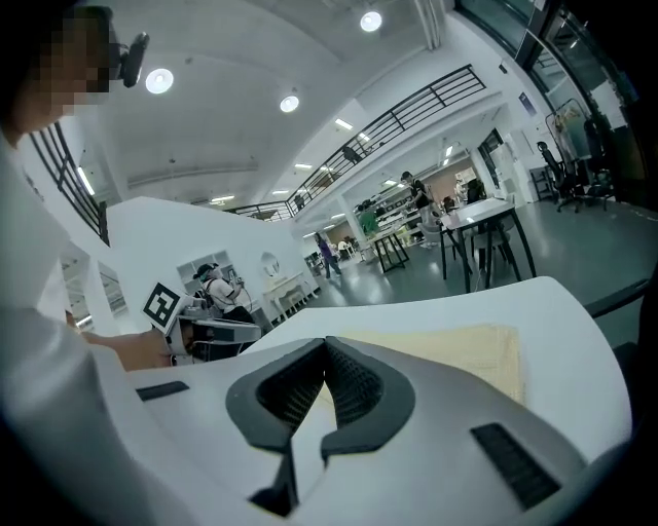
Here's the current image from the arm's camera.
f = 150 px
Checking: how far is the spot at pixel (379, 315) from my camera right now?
53.8 cm
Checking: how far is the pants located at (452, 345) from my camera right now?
26.1 cm
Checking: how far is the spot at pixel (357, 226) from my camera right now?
490.0 cm
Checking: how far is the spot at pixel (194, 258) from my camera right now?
232.9 cm
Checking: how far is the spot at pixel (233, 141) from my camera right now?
437.4 cm
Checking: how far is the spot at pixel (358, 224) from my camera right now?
491.3 cm
